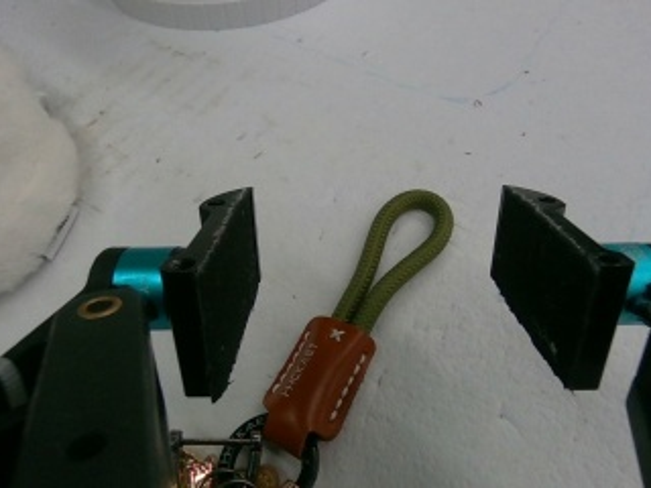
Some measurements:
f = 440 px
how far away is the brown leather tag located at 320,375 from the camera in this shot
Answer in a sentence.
Relative to the camera, the brown leather tag located at 320,375 sits at a depth of 125 millimetres.
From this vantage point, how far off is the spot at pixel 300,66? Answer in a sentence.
The picture puts the spot at pixel 300,66 at a depth of 228 millimetres.
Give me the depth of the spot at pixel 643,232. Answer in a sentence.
The picture puts the spot at pixel 643,232 at a depth of 160 millimetres.
